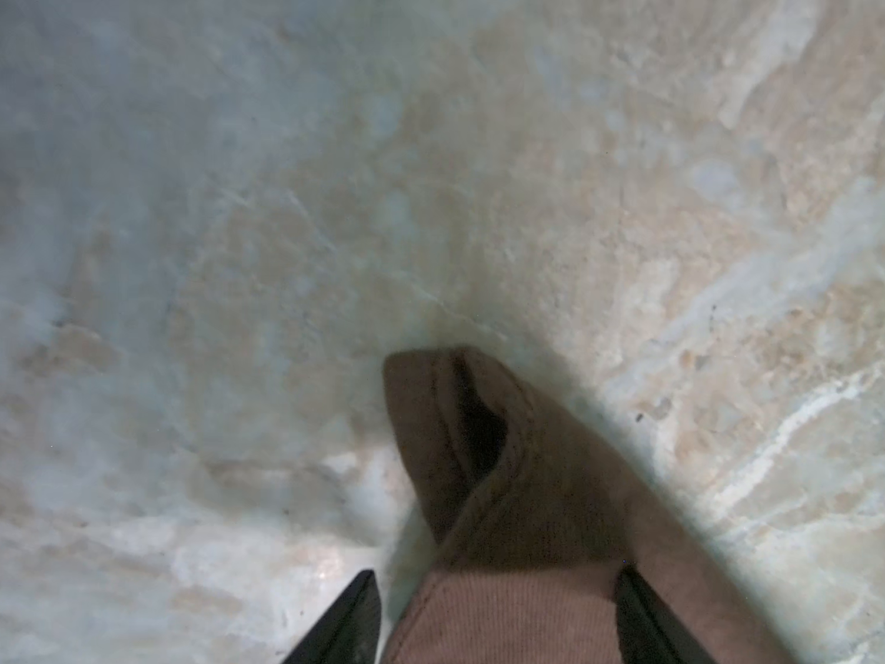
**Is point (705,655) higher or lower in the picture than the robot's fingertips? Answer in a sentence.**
Point (705,655) is lower in the picture.

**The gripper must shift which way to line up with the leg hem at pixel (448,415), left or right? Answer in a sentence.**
In this image, the leg hem at pixel (448,415) sits on the gripper's left.

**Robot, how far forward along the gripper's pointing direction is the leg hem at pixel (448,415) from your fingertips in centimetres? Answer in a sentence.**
Depth-wise, along the approach, the leg hem at pixel (448,415) lies in front of the fingers by 1.5 cm.

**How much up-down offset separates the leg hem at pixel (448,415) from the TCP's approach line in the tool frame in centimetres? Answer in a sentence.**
According to the wrist camera, the leg hem at pixel (448,415) sits relative to the claw's center line at 3.7 cm up.

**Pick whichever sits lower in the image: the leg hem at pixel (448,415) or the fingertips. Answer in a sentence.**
In the image, the fingertips appear lower than the leg hem at pixel (448,415).

